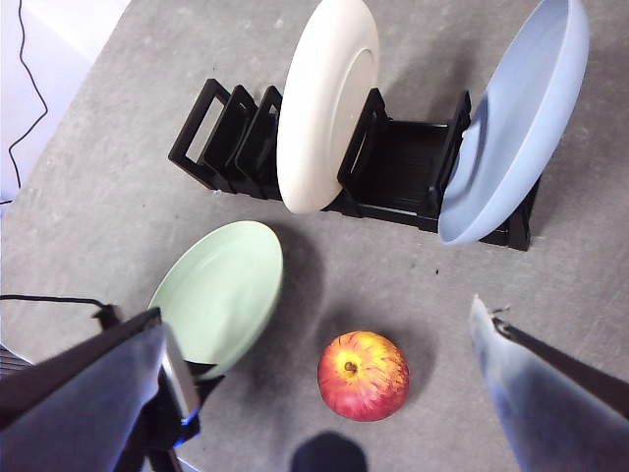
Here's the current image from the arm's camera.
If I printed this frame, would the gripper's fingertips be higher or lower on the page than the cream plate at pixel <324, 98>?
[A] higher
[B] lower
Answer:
B
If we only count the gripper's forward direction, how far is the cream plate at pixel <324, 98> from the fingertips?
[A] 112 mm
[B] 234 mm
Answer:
B
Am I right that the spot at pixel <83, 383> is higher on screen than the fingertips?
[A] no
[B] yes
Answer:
A
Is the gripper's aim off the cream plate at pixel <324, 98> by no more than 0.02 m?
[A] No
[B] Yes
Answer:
A
